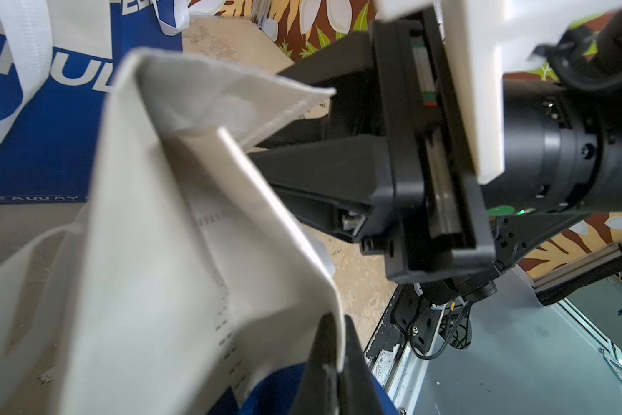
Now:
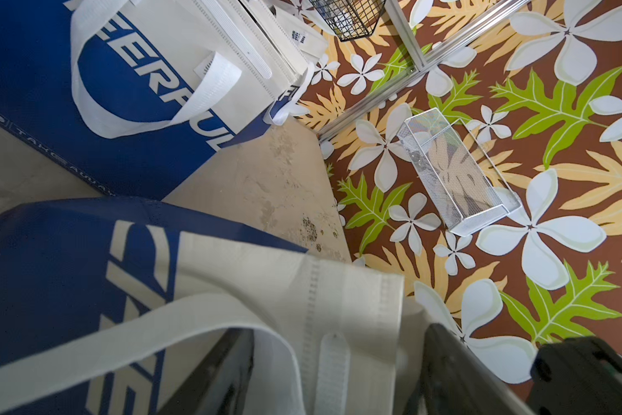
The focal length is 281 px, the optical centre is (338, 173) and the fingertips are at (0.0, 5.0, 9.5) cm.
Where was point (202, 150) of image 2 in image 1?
[95, 101]
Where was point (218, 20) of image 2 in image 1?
out of view
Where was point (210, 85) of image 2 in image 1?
[15, 15]
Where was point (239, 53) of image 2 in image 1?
out of view
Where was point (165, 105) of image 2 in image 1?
[11, 77]
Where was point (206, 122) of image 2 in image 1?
[70, 67]
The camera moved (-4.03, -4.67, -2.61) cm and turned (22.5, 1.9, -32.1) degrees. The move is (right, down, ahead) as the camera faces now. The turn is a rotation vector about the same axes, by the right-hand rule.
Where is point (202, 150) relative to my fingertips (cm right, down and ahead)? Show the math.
Same point in image 1: (95, 101)
Lens distortion: small
Without the rotation = (95, 101) rotated by (-22.5, -1.9, 32.1) degrees = (147, 96)
Parallax in x = 147 - 202 = -55 px
Pixels from centre = 147 - 338 = -191 px
Depth = (focal length * move right - pixels from centre * move ahead) / parallax = (281 * (-4.03) - (-191) * (-2.61)) / (-55) = (-1132.43 - 498.51) / (-55) = -1630.94 / (-55) = 29.7 cm
Right of the camera ~ -14.4 cm
Down from the camera ~ -2.2 cm
From the fingertips = (right, down, depth) - fingertips = (-14.4, -2.2, 29.7) - (0.0, 5.0, 9.5) = (-14.4, -7.2, 20.2) cm
Between the fingers? no
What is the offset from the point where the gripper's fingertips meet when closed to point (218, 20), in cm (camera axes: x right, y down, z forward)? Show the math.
Same point in image 1: out of view, so can't triangulate
Depth ~ 23.6 cm
Right of the camera ~ -10.1 cm
Down from the camera ~ -12.1 cm
From the fingertips = (right, down, depth) - fingertips = (-10.1, -12.1, 23.6) - (0.0, 5.0, 9.5) = (-10.1, -17.1, 14.1) cm
Between the fingers? no
